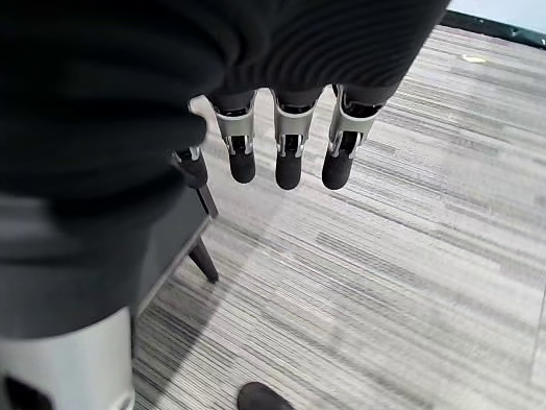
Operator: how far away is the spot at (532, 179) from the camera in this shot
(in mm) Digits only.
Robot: 750
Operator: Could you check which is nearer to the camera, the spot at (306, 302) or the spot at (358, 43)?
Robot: spot at (358, 43)
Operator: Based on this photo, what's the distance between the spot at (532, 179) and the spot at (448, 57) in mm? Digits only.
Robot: 440
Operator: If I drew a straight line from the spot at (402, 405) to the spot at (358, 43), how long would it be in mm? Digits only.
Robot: 608
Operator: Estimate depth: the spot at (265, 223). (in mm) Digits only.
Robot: 736
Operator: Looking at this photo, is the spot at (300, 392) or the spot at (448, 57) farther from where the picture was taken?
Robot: spot at (448, 57)
